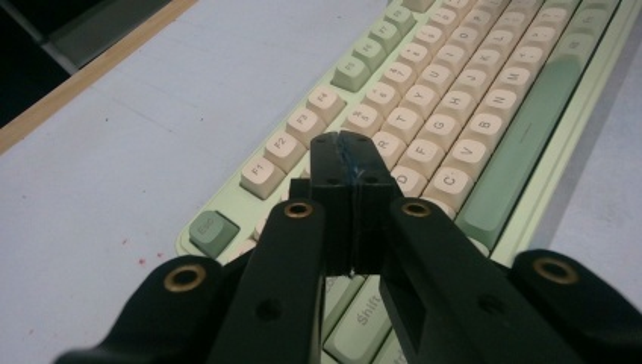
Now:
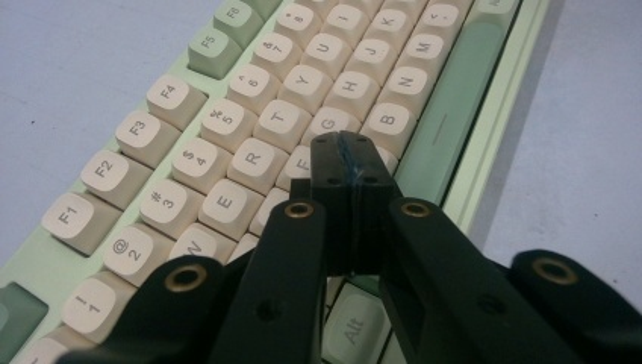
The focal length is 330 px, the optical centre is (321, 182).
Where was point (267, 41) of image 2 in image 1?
[392, 68]
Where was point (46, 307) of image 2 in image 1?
[238, 228]
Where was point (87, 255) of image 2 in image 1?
[263, 199]
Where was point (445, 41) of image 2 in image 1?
[531, 73]
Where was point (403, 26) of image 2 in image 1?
[497, 61]
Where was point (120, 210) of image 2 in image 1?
[285, 173]
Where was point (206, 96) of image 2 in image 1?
[345, 103]
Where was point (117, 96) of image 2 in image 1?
[262, 104]
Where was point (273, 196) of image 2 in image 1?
[398, 169]
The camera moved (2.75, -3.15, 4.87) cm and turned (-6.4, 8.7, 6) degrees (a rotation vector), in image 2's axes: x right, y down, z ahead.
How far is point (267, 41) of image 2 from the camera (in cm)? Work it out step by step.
Match in image 1: (392, 68)
Lens distortion: small
Without the rotation = (392, 68) rotated by (6.4, -8.7, -6) degrees = (328, 23)
Disparity in x = 328 - 267 = 61 px
Pixels from centre = 328 - 321 = 7 px
Depth = (focal length * move right - pixels from centre * move ahead) / disparity = (330 * 2.75 - 7 * 4.87) / 61 = (907.5 - 34.09) / 61 = 873.41 / 61 = 14.3 cm
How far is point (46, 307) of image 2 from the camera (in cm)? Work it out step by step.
Match in image 1: (238, 228)
Lens distortion: small
Without the rotation = (238, 228) rotated by (6.4, -8.7, -6) degrees = (187, 204)
Disparity in x = 187 - 46 = 141 px
Pixels from centre = 187 - 321 = -134 px
Depth = (focal length * move right - pixels from centre * move ahead) / disparity = (330 * 2.75 - (-134) * 4.87) / 141 = (907.5 - (-652.58)) / 141 = 1560.08 / 141 = 11.1 cm
